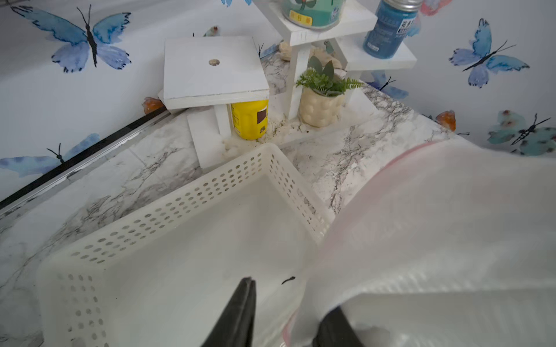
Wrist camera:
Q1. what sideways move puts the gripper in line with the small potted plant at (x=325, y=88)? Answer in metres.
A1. right: 0.091 m

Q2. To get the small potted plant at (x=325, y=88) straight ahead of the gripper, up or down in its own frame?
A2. up

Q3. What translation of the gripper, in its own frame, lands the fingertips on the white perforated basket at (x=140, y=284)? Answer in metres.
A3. left: 0.209 m, down: 0.177 m, forward: 0.128 m

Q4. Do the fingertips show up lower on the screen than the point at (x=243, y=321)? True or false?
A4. false

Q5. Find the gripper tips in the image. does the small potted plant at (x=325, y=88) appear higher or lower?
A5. higher

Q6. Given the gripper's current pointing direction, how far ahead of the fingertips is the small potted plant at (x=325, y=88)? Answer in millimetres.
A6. 367 mm

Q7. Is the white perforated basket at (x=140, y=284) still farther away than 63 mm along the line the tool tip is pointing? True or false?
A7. true

